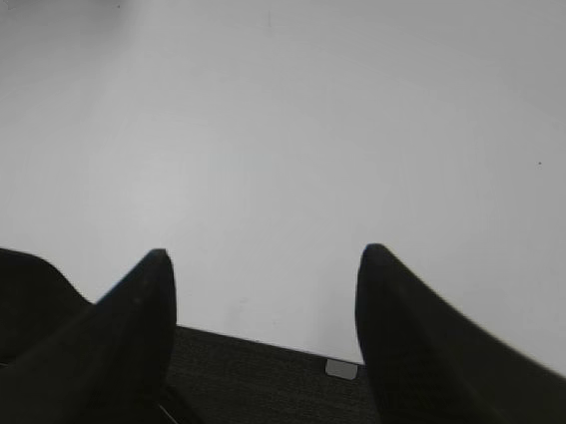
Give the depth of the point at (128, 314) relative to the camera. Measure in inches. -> 3.5 inches.
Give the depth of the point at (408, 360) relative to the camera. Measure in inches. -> 3.5 inches.
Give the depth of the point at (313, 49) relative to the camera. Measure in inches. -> 14.6 inches.
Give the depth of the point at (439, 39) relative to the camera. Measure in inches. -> 15.0 inches.
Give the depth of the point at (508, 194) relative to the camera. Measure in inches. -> 13.5 inches.
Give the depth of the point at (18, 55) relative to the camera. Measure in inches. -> 13.9 inches.
